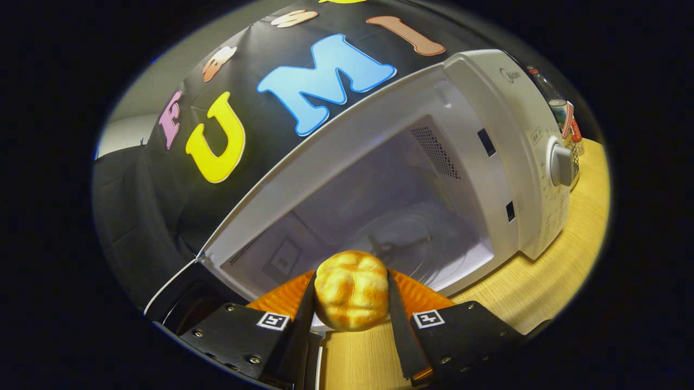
<question>What's the depth of the small golden bread roll located at (352, 290) in this frame?</question>
<answer>Estimated at 105 millimetres.</answer>
<question>Pick the nearer of pixel (493, 252) and pixel (267, 98).</question>
<answer>It's pixel (493, 252).</answer>
<question>Less than 100 millimetres between the lens and pixel (432, 251)? True or false?</question>
<answer>false</answer>
